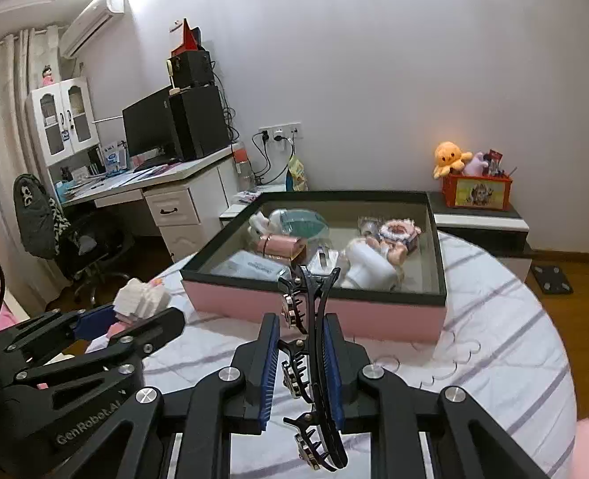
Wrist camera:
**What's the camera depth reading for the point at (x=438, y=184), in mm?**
1250 millimeters

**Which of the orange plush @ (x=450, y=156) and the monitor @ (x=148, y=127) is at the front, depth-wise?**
the orange plush

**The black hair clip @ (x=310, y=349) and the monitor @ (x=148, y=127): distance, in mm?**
1784 millimeters

